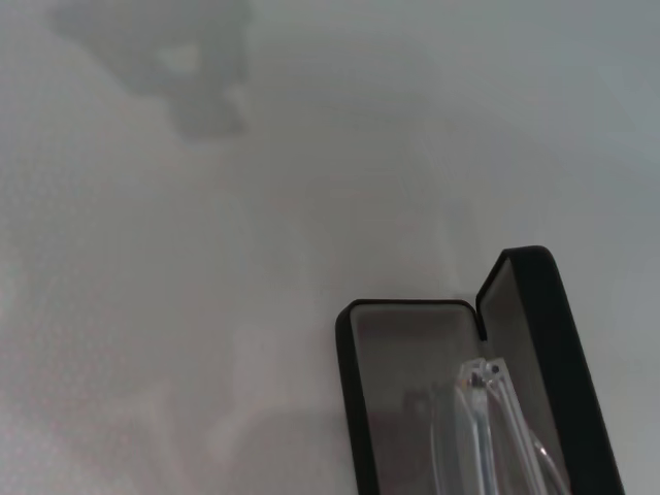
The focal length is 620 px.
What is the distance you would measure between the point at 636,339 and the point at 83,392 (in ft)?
0.877

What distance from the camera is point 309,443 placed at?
250 millimetres

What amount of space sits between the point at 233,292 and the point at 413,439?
9.6 centimetres

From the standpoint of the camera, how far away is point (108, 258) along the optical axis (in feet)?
0.831

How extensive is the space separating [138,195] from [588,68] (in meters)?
0.325

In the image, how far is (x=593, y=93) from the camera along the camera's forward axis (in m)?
0.424

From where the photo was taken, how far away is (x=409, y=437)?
0.821 ft

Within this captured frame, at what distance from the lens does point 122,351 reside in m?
0.240

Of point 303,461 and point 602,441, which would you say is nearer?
point 602,441

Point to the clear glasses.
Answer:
(495,427)

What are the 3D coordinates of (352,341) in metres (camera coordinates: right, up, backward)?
(0.006, -0.039, -0.261)

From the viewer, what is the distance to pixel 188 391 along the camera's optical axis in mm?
242

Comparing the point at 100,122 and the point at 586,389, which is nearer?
the point at 586,389

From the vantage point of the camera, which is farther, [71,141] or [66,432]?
[71,141]

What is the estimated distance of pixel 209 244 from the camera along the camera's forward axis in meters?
0.272

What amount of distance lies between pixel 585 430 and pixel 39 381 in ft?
0.612

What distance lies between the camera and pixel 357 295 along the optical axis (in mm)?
285

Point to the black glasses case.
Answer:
(356, 403)

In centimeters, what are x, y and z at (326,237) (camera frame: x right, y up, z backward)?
(-0.5, 0.6, -29.4)
